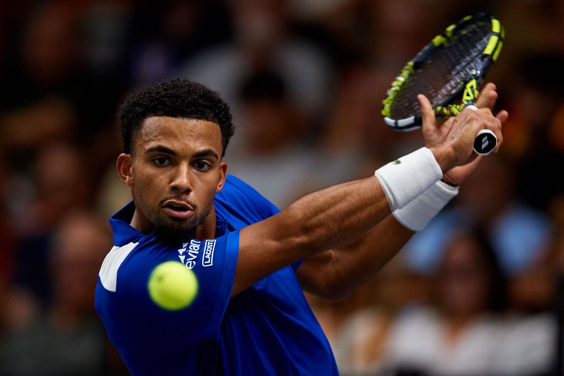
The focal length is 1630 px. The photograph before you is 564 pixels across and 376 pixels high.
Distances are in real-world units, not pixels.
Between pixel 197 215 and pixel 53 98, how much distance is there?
10.7 metres

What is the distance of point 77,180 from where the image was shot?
14.7m

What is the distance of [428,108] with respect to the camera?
272 inches

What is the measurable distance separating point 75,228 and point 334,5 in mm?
3842

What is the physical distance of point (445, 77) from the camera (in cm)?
786

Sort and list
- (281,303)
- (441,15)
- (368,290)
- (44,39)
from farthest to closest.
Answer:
(44,39), (441,15), (368,290), (281,303)

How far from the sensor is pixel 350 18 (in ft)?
49.7

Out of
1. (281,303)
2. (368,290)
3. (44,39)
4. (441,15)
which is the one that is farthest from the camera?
(44,39)

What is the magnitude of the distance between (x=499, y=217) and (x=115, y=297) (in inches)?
247

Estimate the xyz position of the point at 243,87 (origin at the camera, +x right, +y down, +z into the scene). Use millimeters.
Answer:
(-349, -916, 14833)

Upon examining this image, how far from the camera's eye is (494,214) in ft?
38.5

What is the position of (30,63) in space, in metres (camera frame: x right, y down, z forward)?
(-2.60, -1.29, 16.83)

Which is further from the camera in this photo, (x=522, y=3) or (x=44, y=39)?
(x=44, y=39)

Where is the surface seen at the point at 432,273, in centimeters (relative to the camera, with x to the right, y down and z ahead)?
(103, 59, 1118)

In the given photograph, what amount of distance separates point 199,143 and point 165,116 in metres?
0.16

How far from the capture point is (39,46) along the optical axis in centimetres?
1688

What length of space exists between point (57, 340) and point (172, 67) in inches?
207

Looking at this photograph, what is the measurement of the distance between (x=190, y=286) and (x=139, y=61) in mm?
10813

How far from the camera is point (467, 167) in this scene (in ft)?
23.1

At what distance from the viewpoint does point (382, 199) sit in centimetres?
584

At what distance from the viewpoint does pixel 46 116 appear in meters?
16.2

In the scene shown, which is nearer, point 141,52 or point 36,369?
point 36,369

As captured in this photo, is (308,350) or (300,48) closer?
(308,350)
